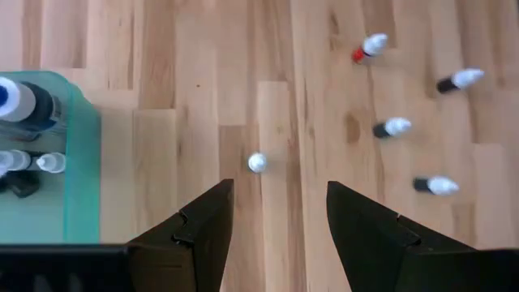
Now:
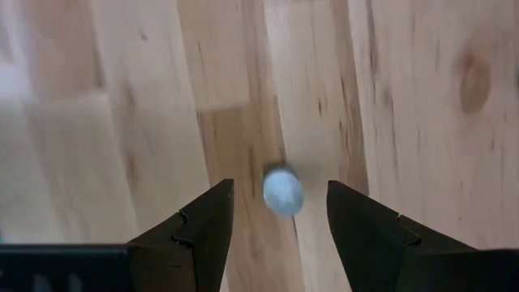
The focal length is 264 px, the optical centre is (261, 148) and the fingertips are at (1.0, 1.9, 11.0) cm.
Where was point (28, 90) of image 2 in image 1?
[136, 104]
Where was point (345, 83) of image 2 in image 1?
[292, 122]
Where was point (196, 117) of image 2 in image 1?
[218, 128]
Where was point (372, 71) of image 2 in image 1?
[305, 118]
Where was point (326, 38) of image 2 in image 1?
[284, 100]
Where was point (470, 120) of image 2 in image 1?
[352, 148]
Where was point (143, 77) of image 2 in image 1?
[195, 105]
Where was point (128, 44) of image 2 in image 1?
[190, 88]
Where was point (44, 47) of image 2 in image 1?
[149, 85]
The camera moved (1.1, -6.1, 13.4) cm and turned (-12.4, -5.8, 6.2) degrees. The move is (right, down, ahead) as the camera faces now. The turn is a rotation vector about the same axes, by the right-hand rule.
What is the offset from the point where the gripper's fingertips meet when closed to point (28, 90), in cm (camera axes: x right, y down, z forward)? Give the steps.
Same point in image 1: (136, 104)
Lens distortion: small
Corrected for the turn = (136, 104) rotated by (12.4, 5.8, -6.2) degrees = (154, 58)
Shift in x = 154 - 28 = 126 px
Pixels from centre = 154 - 261 = -107 px
Depth = (focal length * move right - pixels from centre * move ahead) / shift = (264 * 1.1 - (-107) * 13.4) / 126 = (290.4 - (-1433.8)) / 126 = 1724.2 / 126 = 13.7 cm
Right of the camera: about -12.3 cm
Down from the camera: about -3.1 cm
Offset = (right, down, depth) - fingertips = (-12.3, -3.1, 13.7) - (1.0, 1.9, 11.0) = (-13.3, -5.0, 2.7) cm
Between the fingers? no
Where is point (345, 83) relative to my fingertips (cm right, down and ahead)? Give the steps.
Same point in image 1: (292, 122)
Lens distortion: small
Corrected for the turn = (292, 122) rotated by (12.4, 5.8, -6.2) degrees = (315, 56)
Shift in x = 315 - 345 = -30 px
Pixels from centre = 315 - 261 = 54 px
Depth = (focal length * move right - pixels from centre * move ahead) / shift = (264 * 1.1 - 54 * 13.4) / (-30) = (290.4 - 723.6) / (-30) = -433.2 / (-30) = 14.4 cm
Right of the camera = (x - centre x) * depth / focal length = (345 - 261) * 14.4 / 264 = 4.6 cm
Down from the camera = (y - centre y) * depth / focal length = (83 - 148) * 14.4 / 264 = -3.5 cm
Offset = (right, down, depth) - fingertips = (4.6, -3.5, 14.4) - (1.0, 1.9, 11.0) = (3.6, -5.4, 3.4) cm
Between the fingers? no
